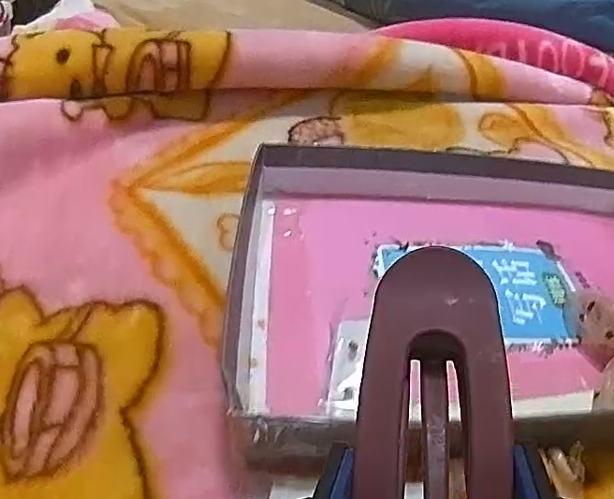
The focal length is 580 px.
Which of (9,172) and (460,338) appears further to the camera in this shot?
(9,172)

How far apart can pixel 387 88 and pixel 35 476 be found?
0.443 meters

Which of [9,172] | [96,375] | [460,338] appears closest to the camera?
[460,338]

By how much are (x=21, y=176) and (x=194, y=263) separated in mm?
178

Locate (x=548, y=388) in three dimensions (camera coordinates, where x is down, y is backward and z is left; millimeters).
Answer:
(73, -280, -127)

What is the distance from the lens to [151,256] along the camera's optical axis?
355 mm

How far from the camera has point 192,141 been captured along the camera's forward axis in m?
0.474

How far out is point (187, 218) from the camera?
0.387m

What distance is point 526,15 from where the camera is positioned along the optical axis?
62.0 cm

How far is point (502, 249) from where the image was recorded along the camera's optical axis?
371 mm

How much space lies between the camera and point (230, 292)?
0.914 ft

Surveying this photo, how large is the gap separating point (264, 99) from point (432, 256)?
42.0 cm

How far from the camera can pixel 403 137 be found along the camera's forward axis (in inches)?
19.58

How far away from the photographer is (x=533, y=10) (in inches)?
24.27

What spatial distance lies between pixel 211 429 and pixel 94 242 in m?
0.166

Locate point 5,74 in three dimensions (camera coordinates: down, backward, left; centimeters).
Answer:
(-15.4, -43.3, 26.5)
